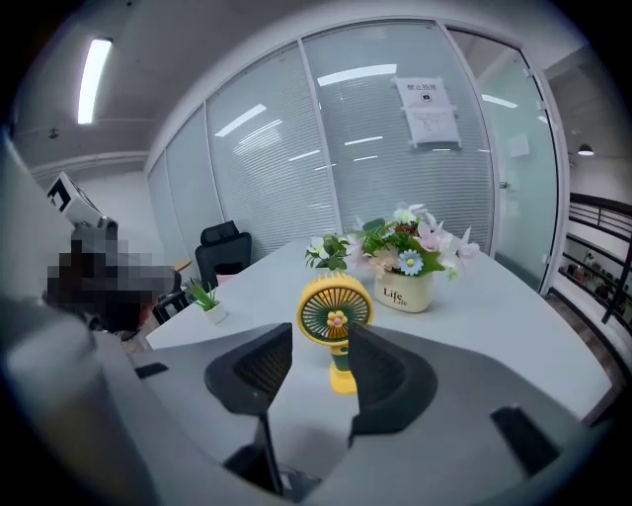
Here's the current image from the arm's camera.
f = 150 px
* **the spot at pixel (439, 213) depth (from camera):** 76.9 centimeters
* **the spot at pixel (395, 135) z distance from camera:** 70.1 centimeters
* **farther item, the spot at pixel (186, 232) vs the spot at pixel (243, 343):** The spot at pixel (186, 232)
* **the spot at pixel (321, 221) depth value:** 102.5 centimeters
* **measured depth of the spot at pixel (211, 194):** 124.9 centimeters
